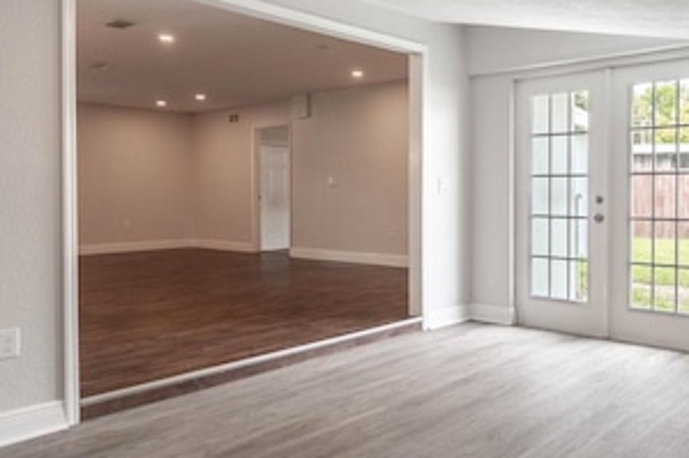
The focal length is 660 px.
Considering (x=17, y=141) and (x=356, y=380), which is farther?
(x=356, y=380)

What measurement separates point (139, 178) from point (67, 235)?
9254 mm

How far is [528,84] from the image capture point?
17.0 ft

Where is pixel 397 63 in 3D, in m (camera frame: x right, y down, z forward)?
(0.64, -1.92, 7.58)

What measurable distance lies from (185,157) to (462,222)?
8279mm

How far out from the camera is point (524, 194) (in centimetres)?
529

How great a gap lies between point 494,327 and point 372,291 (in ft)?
6.56

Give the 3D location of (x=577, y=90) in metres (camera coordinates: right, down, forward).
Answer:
(1.81, -1.08, 4.88)

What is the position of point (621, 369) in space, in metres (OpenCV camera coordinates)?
(1.72, 0.87, 3.91)

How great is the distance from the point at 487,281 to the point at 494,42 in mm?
1995

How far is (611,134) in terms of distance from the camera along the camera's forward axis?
4.64 m

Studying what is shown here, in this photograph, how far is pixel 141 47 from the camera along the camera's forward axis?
698cm

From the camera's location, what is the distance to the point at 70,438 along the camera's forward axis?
327 centimetres

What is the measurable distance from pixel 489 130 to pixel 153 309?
336 centimetres

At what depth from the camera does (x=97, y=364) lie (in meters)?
4.38

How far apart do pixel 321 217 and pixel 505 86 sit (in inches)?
215

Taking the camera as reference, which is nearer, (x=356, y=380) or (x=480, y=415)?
(x=480, y=415)

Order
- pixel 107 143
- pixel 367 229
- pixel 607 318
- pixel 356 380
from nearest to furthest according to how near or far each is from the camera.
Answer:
pixel 356 380 → pixel 607 318 → pixel 367 229 → pixel 107 143

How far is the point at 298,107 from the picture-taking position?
34.7 ft

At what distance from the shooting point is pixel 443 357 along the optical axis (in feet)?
14.4

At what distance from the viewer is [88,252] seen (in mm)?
11833

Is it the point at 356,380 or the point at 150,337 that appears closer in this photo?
the point at 356,380

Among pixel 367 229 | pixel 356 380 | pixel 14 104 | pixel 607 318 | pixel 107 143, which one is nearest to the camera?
pixel 14 104
